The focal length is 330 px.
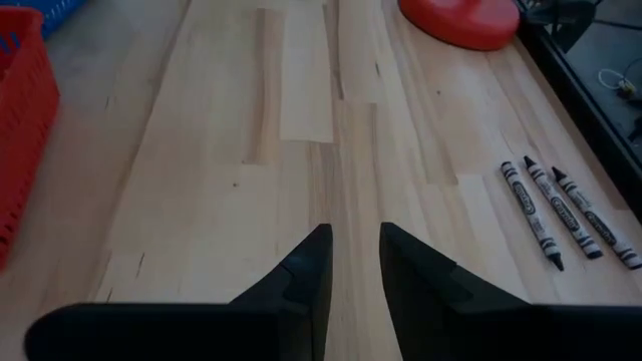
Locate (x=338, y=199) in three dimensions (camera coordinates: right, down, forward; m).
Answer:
(0.009, 0.011, 0.222)

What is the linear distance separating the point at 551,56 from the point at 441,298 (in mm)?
413

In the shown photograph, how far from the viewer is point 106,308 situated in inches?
1.39

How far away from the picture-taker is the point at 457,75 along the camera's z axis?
333mm

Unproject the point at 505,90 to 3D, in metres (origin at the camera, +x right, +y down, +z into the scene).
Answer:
(0.186, -0.095, 0.334)

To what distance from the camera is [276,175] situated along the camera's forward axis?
0.223 metres

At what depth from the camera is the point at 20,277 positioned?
160mm

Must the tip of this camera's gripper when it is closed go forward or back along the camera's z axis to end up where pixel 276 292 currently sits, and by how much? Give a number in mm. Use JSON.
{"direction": "back", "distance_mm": 47}

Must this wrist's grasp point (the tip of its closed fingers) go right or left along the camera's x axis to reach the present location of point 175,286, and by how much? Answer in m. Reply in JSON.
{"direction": "left", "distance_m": 0.090}

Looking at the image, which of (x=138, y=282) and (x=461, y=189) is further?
(x=461, y=189)

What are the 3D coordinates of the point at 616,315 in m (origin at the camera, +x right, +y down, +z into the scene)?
(0.031, 0.014, 0.035)

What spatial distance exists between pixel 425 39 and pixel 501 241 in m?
0.241

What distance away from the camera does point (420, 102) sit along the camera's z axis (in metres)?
0.297

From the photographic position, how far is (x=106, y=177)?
199 millimetres

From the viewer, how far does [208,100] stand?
0.820 feet

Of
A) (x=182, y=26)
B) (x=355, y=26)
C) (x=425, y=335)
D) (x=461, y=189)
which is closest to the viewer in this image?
(x=425, y=335)

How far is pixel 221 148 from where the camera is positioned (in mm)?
227

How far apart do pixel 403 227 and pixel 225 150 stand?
0.133 metres

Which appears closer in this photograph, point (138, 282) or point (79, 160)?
point (138, 282)

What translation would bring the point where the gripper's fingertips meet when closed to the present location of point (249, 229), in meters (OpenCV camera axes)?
(-0.057, 0.010, 0.088)

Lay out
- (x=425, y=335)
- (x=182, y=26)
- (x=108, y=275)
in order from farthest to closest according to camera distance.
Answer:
(x=182, y=26) > (x=108, y=275) > (x=425, y=335)

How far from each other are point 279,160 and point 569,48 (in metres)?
0.429

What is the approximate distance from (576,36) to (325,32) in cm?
33.3

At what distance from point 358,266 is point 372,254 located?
13 mm

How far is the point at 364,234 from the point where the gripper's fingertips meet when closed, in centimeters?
10.3

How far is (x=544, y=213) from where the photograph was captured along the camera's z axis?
25.0 centimetres

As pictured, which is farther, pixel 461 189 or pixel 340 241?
pixel 461 189
